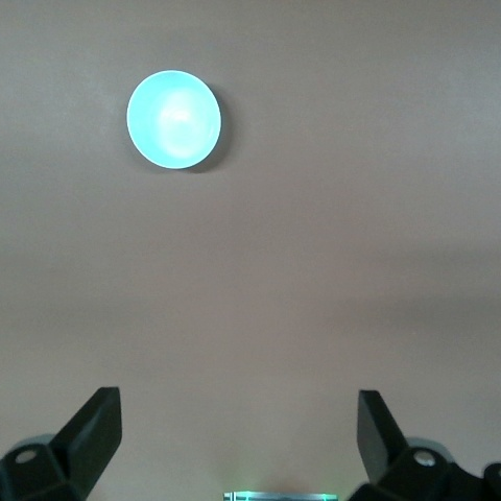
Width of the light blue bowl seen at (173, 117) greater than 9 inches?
No
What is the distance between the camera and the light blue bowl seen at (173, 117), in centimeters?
54.2
